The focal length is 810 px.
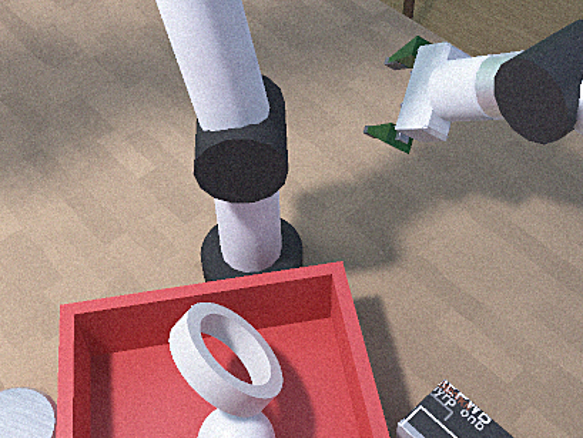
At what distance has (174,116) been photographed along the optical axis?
3.318 feet

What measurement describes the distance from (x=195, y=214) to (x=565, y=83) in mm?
448

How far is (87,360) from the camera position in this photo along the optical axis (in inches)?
30.45

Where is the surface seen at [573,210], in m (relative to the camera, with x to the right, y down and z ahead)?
(0.313, -0.010, 0.898)

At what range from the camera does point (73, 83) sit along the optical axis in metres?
1.056

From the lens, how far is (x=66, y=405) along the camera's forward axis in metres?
0.678

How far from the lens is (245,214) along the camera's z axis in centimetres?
74.4

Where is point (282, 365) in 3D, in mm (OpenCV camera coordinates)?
(-8, 138, 779)

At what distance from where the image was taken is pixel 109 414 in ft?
2.466

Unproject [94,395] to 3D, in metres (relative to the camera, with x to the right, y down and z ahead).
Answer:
(-0.181, 0.162, 0.764)

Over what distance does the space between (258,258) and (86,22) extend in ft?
1.754

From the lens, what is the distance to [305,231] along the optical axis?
2.911ft

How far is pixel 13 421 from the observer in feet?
2.344

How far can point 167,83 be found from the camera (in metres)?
1.052
